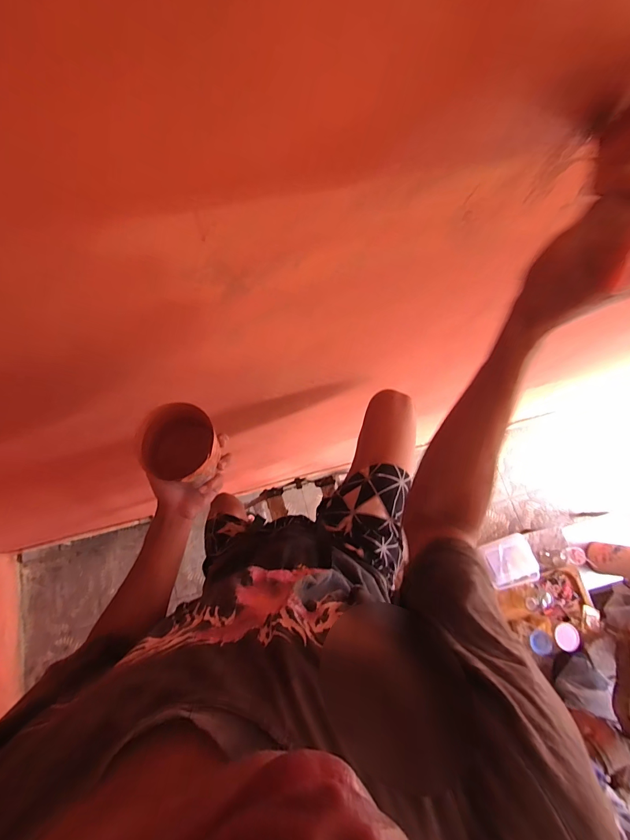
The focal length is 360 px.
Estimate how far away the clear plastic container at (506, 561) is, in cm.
154.1
